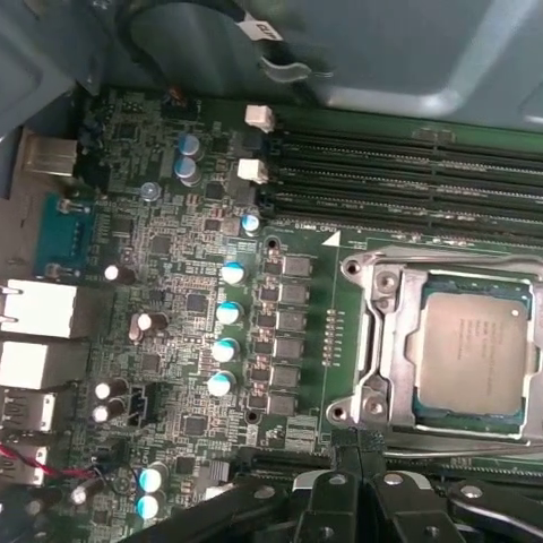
Question: Is the cpu too wide to fit between the fingers when they open to 2.3cm?
A. Yes
B. No
Answer: A

Question: Express, in the camera's frame, the shift needed to bring the motherboard at (184, 284) to the location of the cpu at (472, 354): left/right, up/down, forward/back.
A. 11.1cm to the right / 2.6cm down / 0.8cm back
B. 11.1cm to the left / 2.6cm up / 0.8cm back
C. 11.1cm to the right / 2.6cm up / 0.8cm back
D. 11.1cm to the left / 2.6cm down / 0.8cm back
Answer: A

